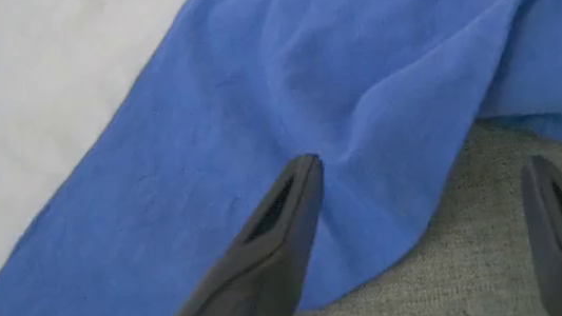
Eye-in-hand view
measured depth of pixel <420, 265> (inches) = 5.6
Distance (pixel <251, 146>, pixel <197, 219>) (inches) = 1.1
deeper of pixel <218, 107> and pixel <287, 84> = pixel <218, 107>
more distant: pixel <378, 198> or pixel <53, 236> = pixel <53, 236>
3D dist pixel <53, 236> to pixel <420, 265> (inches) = 4.9
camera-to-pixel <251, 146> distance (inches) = 6.8
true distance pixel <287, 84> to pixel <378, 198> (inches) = 1.7
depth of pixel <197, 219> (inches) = 6.9
